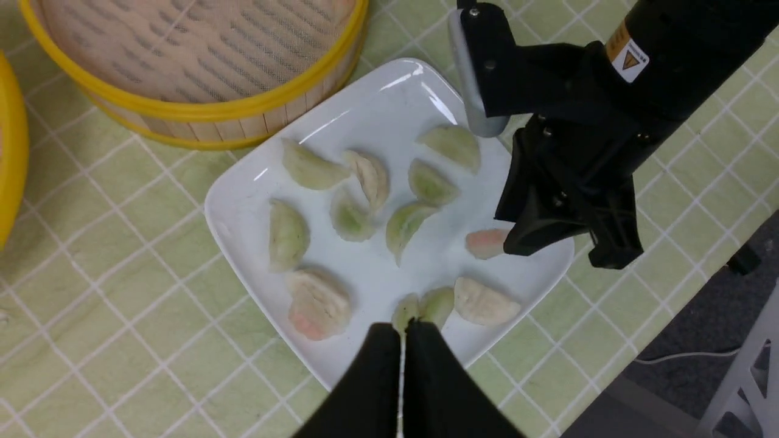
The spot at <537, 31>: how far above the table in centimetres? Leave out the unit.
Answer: 0.0
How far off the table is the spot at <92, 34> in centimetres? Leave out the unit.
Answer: 2.8
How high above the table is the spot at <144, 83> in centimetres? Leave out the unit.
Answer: 3.2
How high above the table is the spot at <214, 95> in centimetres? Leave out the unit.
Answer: 3.0
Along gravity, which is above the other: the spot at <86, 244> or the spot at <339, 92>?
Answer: spot at <339, 92>
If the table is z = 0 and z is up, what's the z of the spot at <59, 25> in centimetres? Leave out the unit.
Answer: 3.9
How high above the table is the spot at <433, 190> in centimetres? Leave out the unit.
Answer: 1.7
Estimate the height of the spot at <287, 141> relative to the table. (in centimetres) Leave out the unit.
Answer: 3.1
